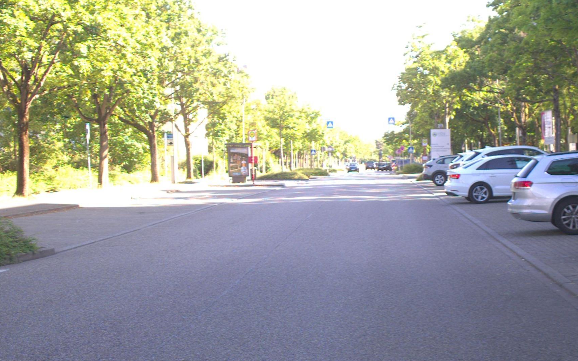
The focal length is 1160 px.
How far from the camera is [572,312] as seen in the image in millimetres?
11244

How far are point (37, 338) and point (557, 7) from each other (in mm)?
27260

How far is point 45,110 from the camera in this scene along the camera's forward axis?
161 feet

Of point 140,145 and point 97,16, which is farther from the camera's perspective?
point 140,145

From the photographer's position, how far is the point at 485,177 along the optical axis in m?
34.1

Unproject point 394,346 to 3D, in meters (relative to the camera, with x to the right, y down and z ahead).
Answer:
(0.86, 1.34, 9.40)

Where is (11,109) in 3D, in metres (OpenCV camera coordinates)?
(-10.99, -2.81, 45.57)

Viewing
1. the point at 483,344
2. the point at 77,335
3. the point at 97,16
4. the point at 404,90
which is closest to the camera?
the point at 483,344

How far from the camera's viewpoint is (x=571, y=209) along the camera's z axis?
20.3 m

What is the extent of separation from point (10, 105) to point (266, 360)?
38.5 m

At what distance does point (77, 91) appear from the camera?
44776mm

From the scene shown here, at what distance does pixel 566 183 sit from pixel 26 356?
1326 centimetres

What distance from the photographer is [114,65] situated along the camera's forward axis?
42216 mm

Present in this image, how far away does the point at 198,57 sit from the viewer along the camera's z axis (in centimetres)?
4931

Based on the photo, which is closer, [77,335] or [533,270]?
[77,335]

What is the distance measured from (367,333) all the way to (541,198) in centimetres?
1100

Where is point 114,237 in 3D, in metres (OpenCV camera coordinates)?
(-3.49, 1.13, 23.09)

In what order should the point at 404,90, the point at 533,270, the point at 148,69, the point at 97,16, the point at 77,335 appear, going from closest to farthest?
the point at 77,335 → the point at 533,270 → the point at 97,16 → the point at 148,69 → the point at 404,90

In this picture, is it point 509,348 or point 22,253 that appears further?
point 22,253

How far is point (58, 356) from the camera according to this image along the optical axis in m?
9.05

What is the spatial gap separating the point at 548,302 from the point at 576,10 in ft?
65.4

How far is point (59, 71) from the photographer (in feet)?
131

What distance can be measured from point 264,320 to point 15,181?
3640 cm
